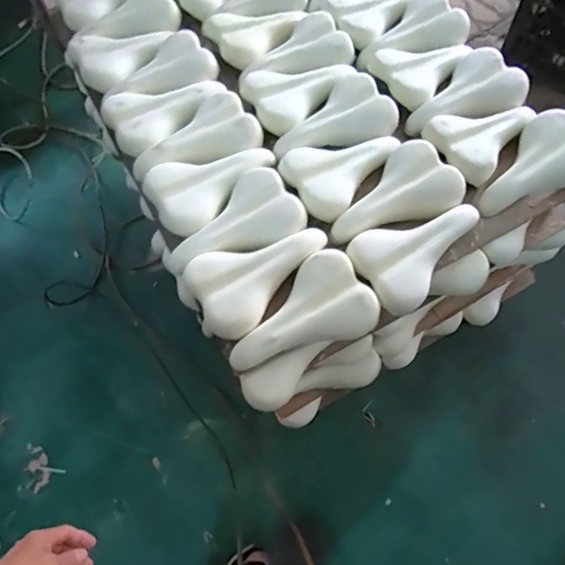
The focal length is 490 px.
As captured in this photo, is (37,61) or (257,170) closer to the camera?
(257,170)

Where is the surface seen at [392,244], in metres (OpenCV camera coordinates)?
(0.197, -0.067, 0.869)

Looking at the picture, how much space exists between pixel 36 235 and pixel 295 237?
1.170 metres

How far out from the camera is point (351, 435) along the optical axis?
1.375 metres

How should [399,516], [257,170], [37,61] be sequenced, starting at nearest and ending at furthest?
[257,170], [399,516], [37,61]

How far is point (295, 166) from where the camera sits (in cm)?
93.0

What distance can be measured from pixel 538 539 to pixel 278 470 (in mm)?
683

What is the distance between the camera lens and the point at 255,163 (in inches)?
37.15

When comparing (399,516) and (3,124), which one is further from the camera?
(3,124)

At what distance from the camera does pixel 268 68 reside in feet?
3.550

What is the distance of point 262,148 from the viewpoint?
0.971m

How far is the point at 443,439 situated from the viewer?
1327mm

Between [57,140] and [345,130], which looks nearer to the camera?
[345,130]

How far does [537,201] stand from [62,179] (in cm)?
149.2

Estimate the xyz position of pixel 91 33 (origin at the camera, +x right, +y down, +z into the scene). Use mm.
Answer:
(-447, -583, 1139)

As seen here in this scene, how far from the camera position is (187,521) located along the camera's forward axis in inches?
50.76

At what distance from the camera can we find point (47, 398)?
1.434 meters

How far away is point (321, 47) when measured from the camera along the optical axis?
3.547 ft

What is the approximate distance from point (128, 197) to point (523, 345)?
1.394 m

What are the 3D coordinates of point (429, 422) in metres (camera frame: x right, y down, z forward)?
(0.413, 0.393, 1.364)

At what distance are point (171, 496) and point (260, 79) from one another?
1085 mm

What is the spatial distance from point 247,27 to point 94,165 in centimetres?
87.9

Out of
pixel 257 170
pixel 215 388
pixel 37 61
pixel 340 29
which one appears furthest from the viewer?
pixel 37 61
